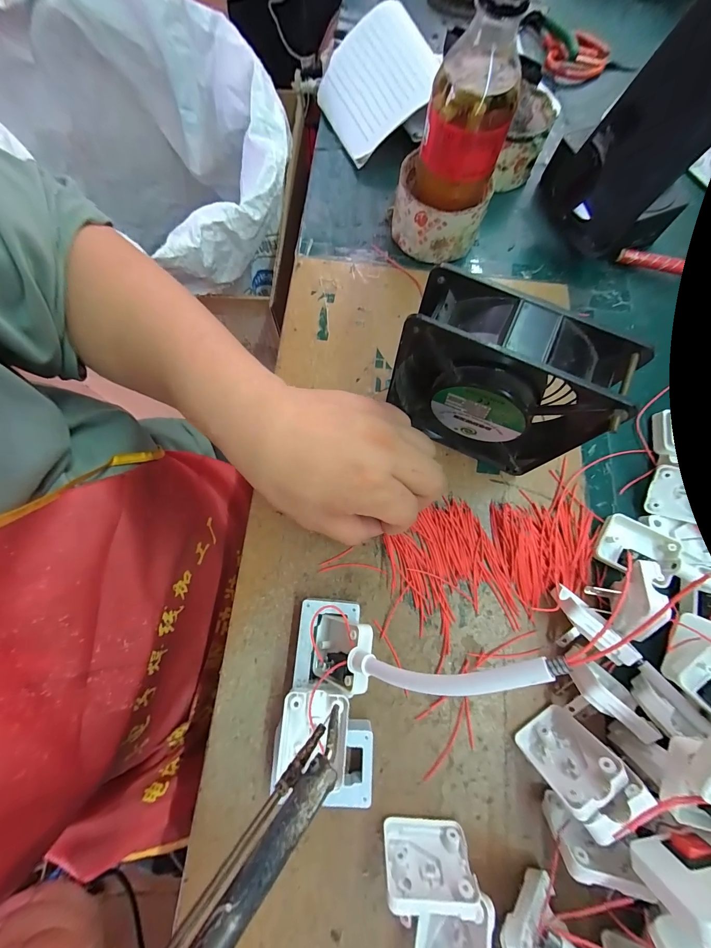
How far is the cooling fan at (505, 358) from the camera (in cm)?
21.9
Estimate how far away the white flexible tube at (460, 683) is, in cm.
15.5
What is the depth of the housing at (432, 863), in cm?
18.8
